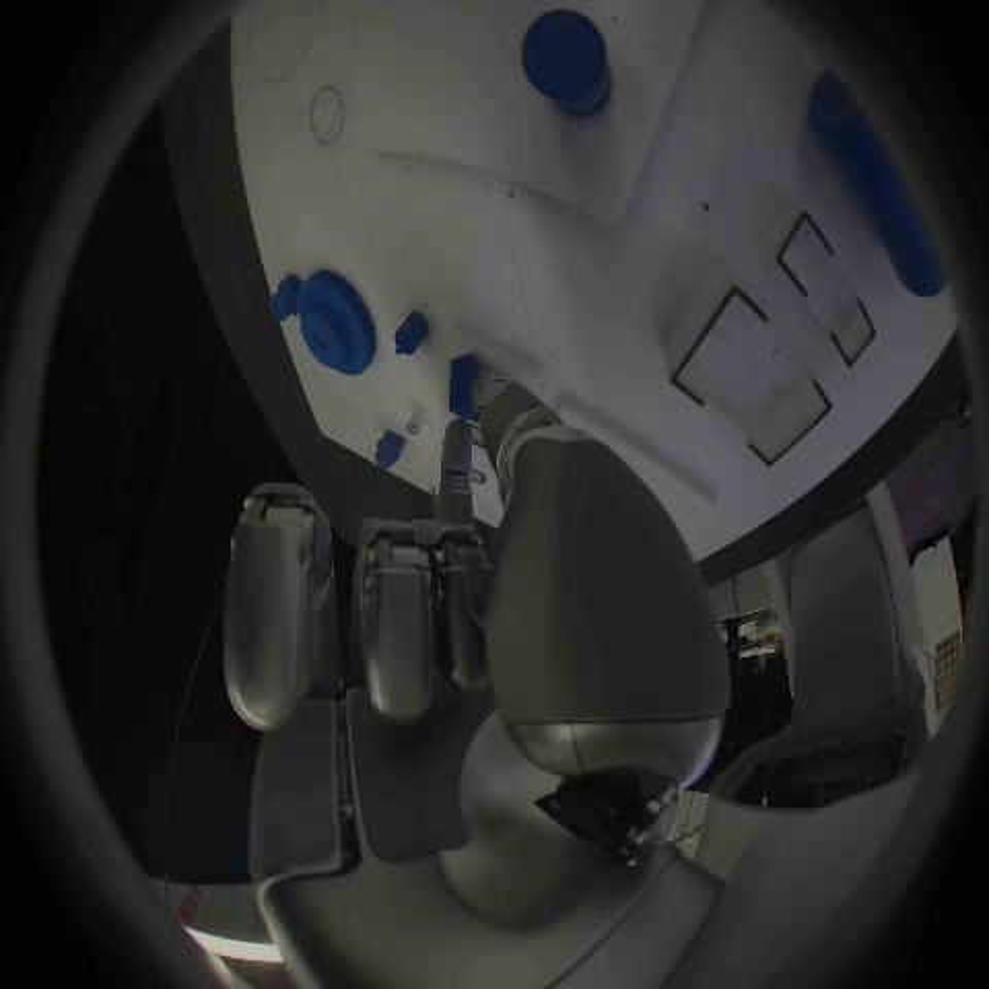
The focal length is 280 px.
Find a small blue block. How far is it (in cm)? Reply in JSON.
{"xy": [390, 448], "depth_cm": 22.6}
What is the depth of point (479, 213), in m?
0.093
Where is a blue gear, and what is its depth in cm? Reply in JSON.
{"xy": [338, 328], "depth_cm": 14.3}
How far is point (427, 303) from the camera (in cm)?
13.3
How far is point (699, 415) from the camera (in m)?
0.115
